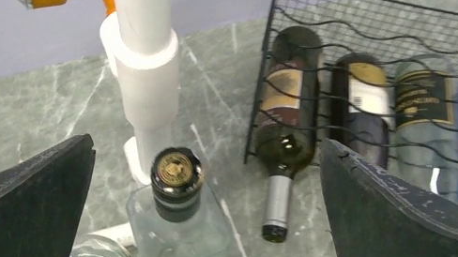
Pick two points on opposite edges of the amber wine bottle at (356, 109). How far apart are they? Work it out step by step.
Physical size ≈ 7.2 cm
Edges: (331, 109), (390, 111)
Apparent size = √((390 − 331)² + (111 − 109)²) = 59 px
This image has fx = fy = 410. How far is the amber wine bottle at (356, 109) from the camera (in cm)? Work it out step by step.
Distance from the camera = focal length × physical size ÷ apparent size = 410 × 7.2 ÷ 59 = 50.0 cm
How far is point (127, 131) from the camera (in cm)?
54.3
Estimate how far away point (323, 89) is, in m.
0.60
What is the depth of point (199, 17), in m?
0.64
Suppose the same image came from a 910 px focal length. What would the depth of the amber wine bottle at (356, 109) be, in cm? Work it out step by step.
Distance from the camera = focal length × physical size ÷ apparent size = 910 × 7.2 ÷ 59 = 111.1 cm
